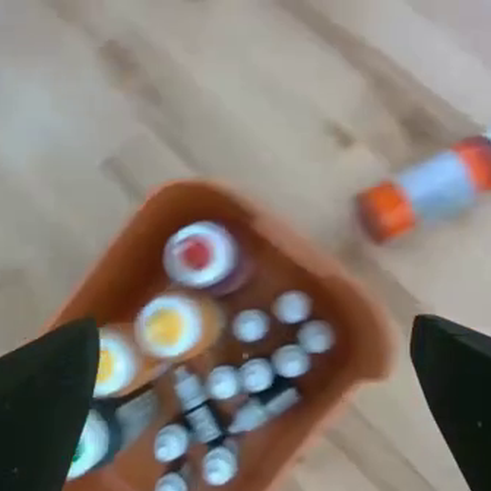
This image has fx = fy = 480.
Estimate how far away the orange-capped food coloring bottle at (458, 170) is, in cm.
27.1
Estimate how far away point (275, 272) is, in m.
0.293
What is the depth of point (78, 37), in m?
0.338
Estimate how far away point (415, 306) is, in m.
0.291
